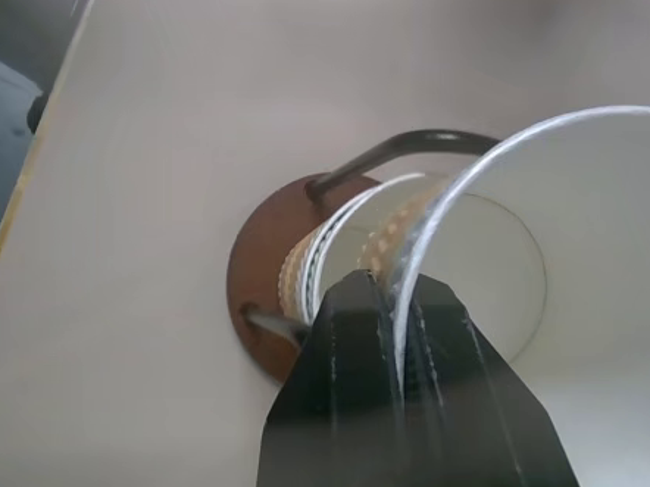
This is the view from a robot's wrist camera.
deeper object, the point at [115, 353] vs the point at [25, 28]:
The point at [25, 28].
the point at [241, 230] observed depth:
0.264 m.
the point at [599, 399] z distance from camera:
0.127 m.
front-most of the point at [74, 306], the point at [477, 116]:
The point at [74, 306].
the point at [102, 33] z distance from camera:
0.258 m.
